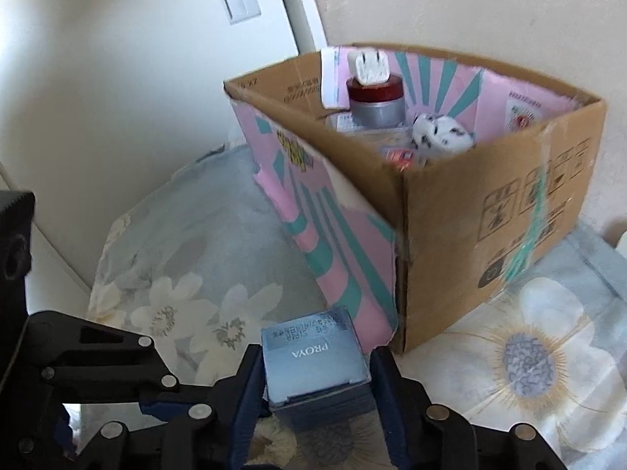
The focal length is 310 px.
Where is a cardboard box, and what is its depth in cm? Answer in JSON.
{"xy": [457, 216], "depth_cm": 8.7}
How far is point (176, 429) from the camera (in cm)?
6.6
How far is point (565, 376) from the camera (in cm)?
10.7
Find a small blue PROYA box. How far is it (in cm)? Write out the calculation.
Pixel: (316, 366)
Edge pixels: (267, 384), (364, 357)
Size in the image = √((364 − 267)² + (384 − 357)²) = 101 px
Actual size ≈ 3.7 cm
Distance from the camera = focal length × actual size ÷ size in the image = 310 × 3.7 ÷ 101 = 11.4 cm
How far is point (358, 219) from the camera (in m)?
0.105
